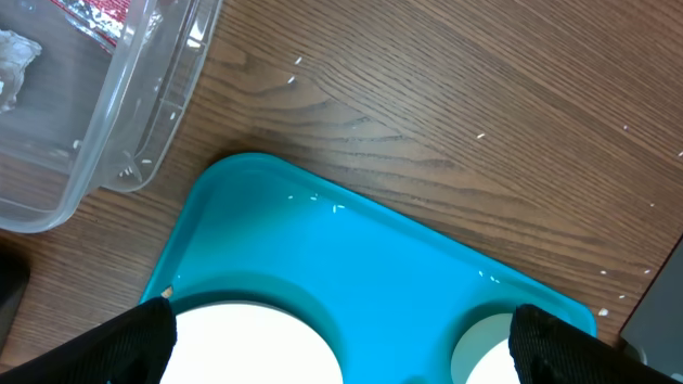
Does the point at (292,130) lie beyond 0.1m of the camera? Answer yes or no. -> Yes.
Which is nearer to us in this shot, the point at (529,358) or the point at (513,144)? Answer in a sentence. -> Measured from the camera, the closer of the point at (529,358) and the point at (513,144) is the point at (529,358).
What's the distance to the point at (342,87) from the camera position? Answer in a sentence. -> In camera coordinates, the point at (342,87) has a depth of 0.269m.
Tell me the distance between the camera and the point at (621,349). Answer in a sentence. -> The photo places the point at (621,349) at a depth of 0.381m.
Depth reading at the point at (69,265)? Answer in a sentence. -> The camera sees the point at (69,265) at a depth of 0.267m.
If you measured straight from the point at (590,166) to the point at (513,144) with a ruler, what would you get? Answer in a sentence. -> Between the point at (590,166) and the point at (513,144), the distance is 0.084m.
